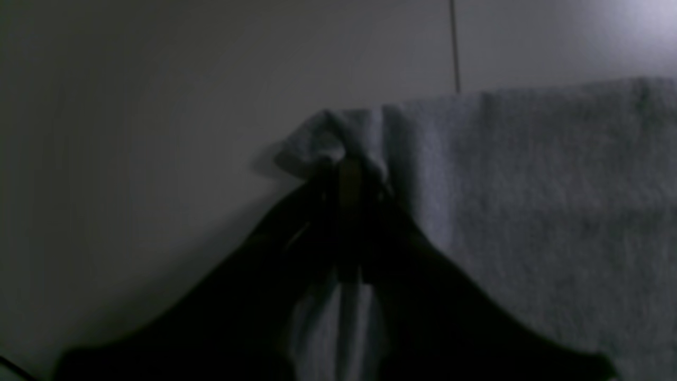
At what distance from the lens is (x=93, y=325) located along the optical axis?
0.126 m

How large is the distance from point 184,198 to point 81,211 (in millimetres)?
46

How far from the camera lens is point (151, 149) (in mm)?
124

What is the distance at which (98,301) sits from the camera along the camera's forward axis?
4.94 inches

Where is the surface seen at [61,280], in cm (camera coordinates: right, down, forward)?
(-12.5, 3.8, 12.5)

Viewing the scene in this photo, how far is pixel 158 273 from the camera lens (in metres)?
0.125

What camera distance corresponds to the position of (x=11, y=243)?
0.407 ft

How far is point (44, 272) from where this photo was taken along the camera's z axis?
0.410 ft

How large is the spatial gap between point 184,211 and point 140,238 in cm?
2.3

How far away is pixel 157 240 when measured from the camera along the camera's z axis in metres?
0.125

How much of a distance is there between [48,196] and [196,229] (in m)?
0.067

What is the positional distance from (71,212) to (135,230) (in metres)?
0.030

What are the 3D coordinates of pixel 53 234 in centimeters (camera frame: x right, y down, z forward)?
(-12.8, 1.8, 12.5)

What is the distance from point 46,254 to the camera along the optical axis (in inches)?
4.91

